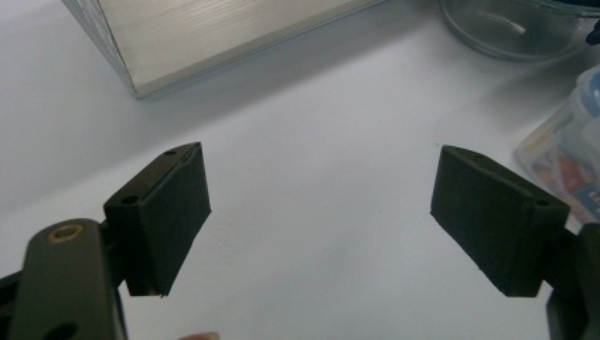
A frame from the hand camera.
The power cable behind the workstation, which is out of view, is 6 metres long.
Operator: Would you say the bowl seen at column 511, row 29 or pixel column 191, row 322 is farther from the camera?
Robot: the bowl seen at column 511, row 29
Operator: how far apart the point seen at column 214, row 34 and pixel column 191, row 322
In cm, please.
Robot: 20.2 centimetres
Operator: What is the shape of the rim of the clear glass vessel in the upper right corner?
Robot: Round
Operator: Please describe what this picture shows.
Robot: Two black gripper fingers are held open above a white surface, with a pale wood-grained object at the top, a clear glass bowl at the upper right and a translucent plastic container at the right edge.
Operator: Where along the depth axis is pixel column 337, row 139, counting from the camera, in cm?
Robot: 21.2 centimetres
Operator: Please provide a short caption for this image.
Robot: Open black gripper above a white surface
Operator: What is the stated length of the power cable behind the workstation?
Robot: 6 metres
